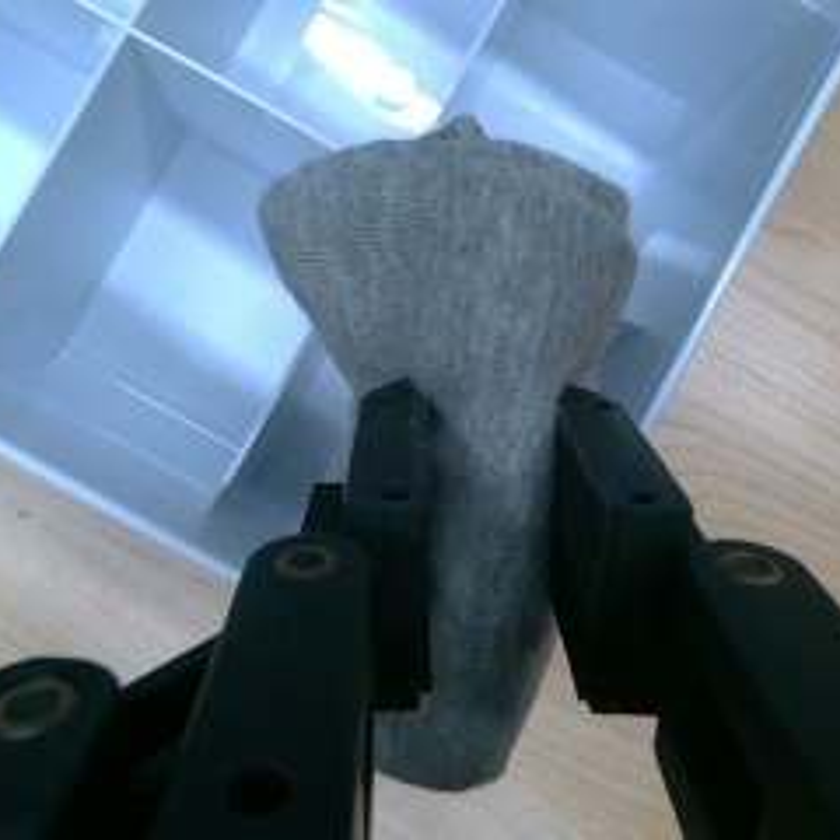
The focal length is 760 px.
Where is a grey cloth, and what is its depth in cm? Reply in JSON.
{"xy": [453, 250], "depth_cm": 8.6}
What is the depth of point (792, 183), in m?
0.222
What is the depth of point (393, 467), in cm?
7.9
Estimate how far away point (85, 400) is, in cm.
18.4
